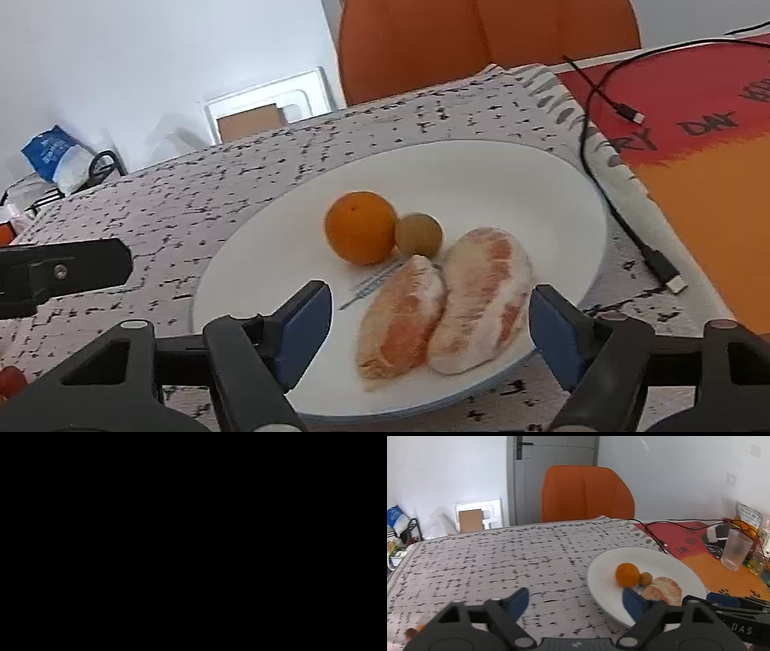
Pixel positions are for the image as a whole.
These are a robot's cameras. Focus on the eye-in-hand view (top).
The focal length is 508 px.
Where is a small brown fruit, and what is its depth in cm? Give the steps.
Pixel: (420, 236)
Edge pixels: (395, 233), (443, 237)
Size in the image = sqrt((443 - 395)^2 + (237 - 233)^2) = 48 px
True size ≈ 2.5 cm
Distance from the camera = focal length * true size / size in the image = 508 * 2.5 / 48 = 26.5 cm
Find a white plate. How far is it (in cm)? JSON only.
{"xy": [577, 200], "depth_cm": 23.9}
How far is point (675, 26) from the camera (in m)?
1.106
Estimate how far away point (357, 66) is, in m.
0.719
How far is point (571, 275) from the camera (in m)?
0.199
